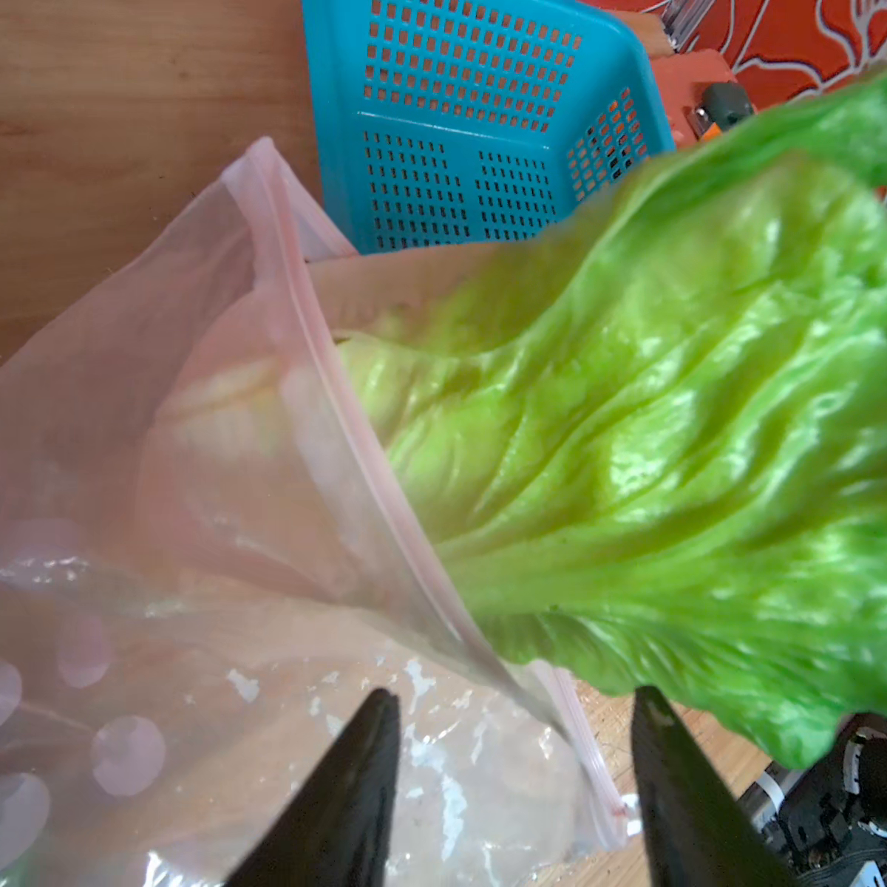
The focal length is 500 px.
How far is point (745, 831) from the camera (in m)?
0.062
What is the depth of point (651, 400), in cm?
8.4
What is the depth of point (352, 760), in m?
0.073
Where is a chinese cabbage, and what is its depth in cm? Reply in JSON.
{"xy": [714, 475], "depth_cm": 8.4}
